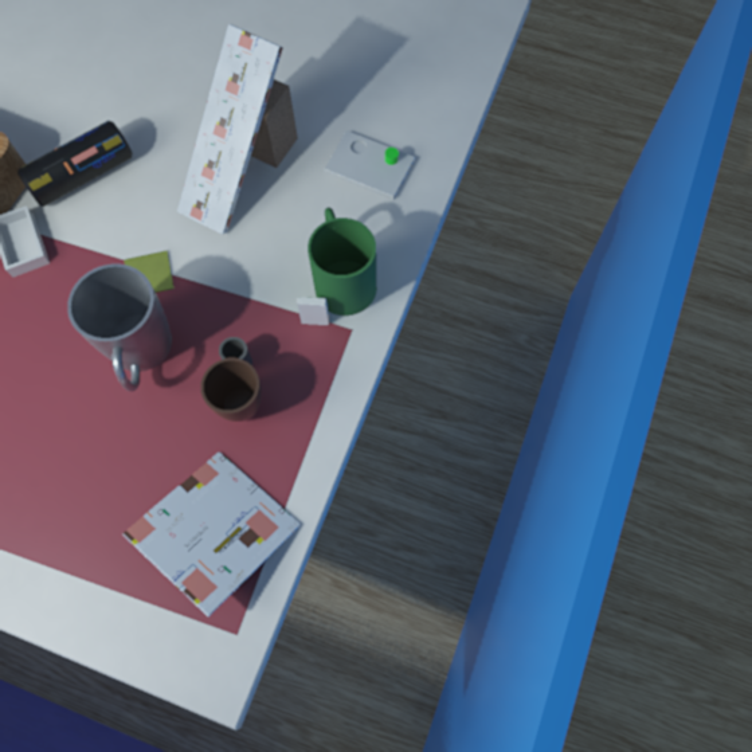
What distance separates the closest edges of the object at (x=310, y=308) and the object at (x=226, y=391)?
9.1 cm.
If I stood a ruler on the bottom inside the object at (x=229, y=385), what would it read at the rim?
6.3 cm.
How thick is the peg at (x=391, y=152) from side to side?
1.8 cm.
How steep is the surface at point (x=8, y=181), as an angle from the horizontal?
90°.
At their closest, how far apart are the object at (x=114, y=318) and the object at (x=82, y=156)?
18.3 cm.
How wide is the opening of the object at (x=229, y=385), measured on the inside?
5.7 cm.
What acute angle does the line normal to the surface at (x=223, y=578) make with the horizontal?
72°.
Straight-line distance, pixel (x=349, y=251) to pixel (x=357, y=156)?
15.1 cm.
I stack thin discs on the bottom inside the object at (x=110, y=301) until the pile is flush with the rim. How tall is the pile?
10.4 cm.
